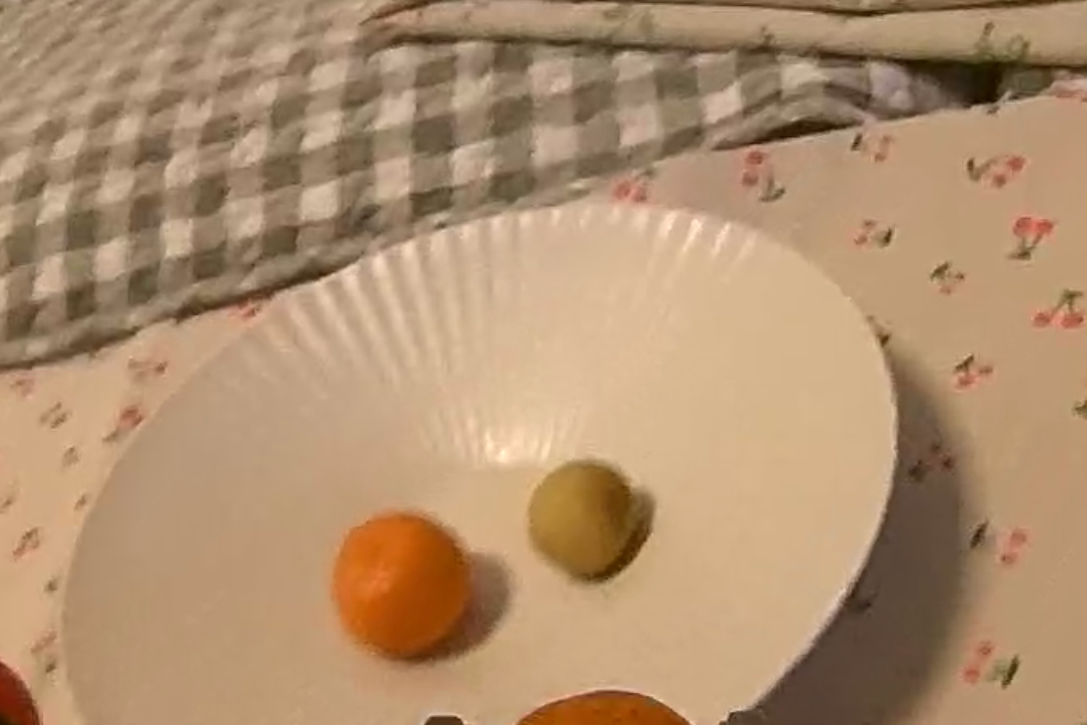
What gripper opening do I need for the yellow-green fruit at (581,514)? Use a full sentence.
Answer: From the image, the width of the yellow-green fruit at (581,514) is estimated at 0.027 metres.
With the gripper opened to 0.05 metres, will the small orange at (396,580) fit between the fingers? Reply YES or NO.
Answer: YES
